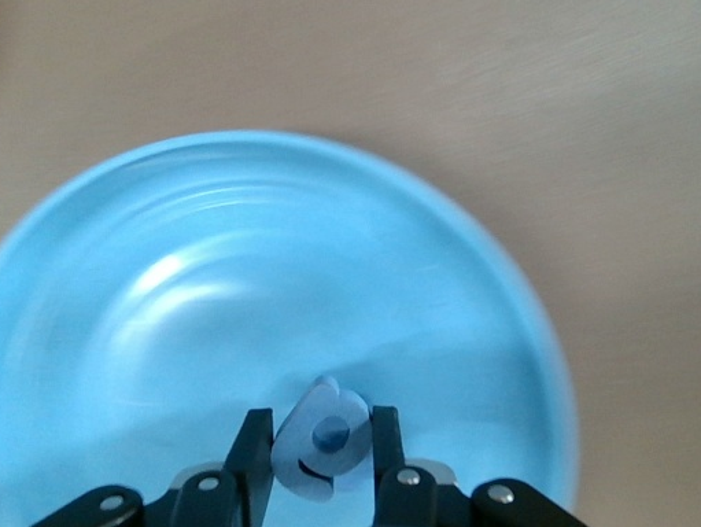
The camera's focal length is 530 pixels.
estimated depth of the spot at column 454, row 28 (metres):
0.173
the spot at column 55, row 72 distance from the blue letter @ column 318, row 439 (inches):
6.0
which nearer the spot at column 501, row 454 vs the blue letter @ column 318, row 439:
blue letter @ column 318, row 439
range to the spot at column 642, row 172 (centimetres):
17.5
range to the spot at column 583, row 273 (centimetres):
18.0
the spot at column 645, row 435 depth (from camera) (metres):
0.186
